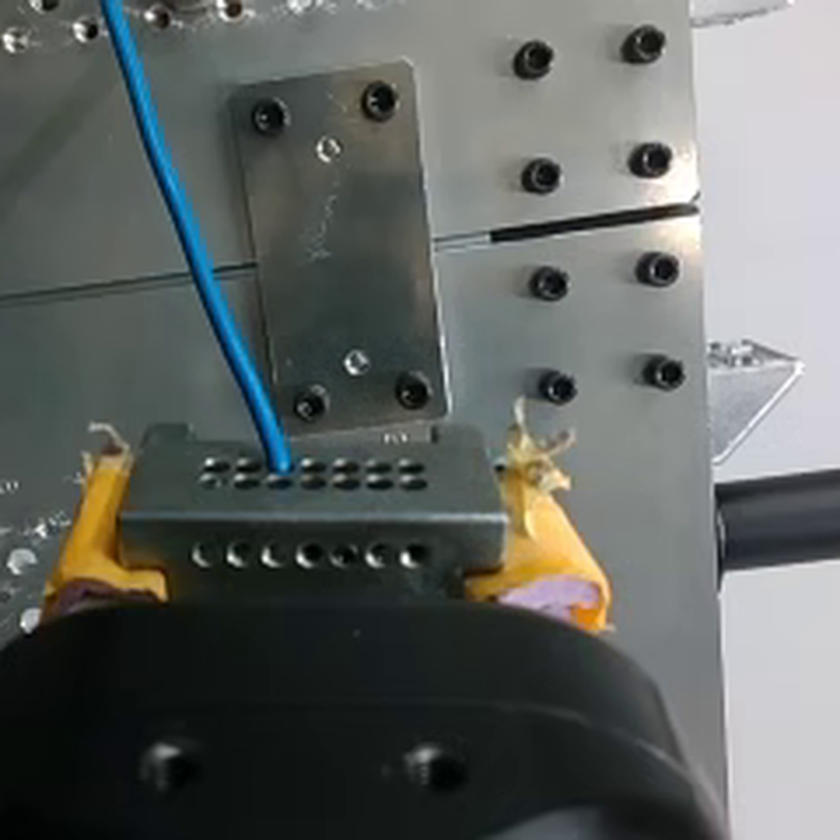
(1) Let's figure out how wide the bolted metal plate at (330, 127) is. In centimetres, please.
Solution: About 5.0 cm.
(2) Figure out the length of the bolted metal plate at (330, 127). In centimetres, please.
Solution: About 9.9 cm.
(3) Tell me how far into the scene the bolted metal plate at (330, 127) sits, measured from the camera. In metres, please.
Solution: About 0.292 m.
